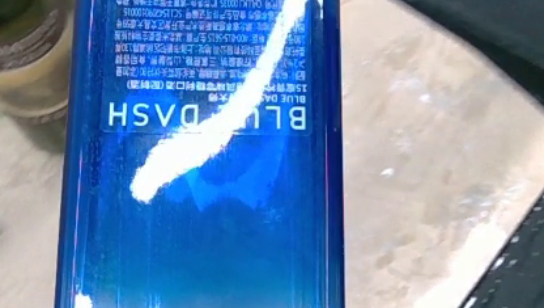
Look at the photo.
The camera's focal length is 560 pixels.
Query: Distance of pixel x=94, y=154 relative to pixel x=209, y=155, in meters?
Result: 0.023m
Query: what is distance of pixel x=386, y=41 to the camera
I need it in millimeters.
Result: 516mm
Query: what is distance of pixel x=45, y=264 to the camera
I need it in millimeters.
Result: 420mm
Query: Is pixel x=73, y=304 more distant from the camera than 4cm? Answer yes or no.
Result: yes
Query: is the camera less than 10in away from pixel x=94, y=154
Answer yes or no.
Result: yes
